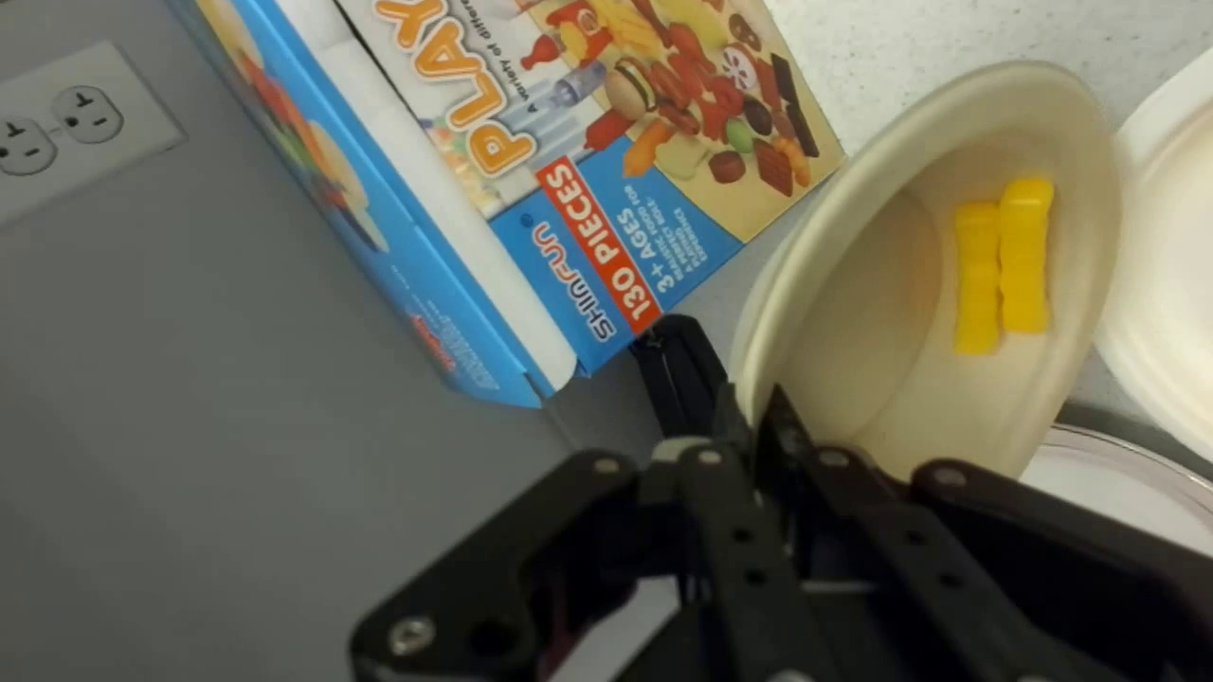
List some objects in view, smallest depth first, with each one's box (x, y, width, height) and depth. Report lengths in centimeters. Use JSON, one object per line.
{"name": "yellow plastic toy food", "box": [999, 178, 56, 155], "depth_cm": 17.7}
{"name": "yellow plastic toy food", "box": [954, 202, 46, 153], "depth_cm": 18.6}
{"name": "white plate", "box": [1096, 51, 117, 410], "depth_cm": 24.1}
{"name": "blue toy box", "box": [169, 0, 673, 406], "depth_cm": 24.1}
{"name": "white plate", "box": [1021, 425, 192, 131], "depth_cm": 28.3}
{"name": "white electrical outlet", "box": [0, 43, 185, 181], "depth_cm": 41.7}

